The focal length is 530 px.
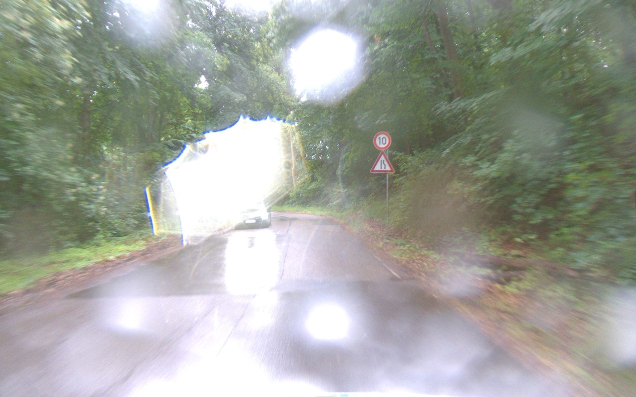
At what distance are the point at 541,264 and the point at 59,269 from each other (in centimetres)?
931

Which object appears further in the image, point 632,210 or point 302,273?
point 302,273

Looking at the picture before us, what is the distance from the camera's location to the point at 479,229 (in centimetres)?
1559

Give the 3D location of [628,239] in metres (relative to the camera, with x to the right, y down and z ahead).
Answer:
(5.12, 0.70, 8.96)

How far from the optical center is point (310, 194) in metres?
63.4

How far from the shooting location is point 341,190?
5195 centimetres

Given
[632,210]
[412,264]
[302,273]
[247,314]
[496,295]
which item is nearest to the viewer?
[247,314]

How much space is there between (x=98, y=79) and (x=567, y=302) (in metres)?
14.1

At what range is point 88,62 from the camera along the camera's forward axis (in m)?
16.4

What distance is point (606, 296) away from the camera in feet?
27.6

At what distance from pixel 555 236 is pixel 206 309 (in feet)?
26.4

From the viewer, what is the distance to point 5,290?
340 inches

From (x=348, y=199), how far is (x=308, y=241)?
3493 cm

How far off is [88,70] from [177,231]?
9436 mm

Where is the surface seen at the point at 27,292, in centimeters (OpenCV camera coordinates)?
(-495, 155, 895)

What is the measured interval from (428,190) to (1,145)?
14913mm

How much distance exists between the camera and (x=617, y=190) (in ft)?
36.9

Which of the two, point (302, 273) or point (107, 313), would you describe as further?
point (302, 273)

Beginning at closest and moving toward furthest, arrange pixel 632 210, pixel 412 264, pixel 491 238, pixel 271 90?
pixel 632 210 < pixel 412 264 < pixel 491 238 < pixel 271 90

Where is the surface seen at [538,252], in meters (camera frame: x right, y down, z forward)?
(4.77, 1.22, 11.88)

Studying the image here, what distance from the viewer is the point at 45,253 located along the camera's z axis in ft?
47.5

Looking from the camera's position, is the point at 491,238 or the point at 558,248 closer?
the point at 558,248

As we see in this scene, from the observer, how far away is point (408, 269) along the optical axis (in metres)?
11.2
